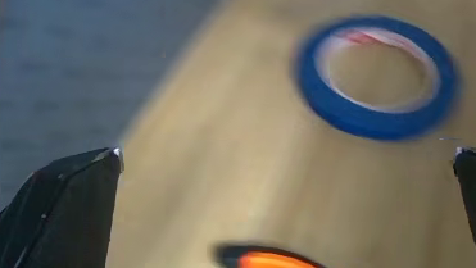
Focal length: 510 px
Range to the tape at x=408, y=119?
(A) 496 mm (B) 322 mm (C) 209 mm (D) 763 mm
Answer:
(B)
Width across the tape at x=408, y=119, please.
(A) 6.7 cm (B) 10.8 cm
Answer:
(B)
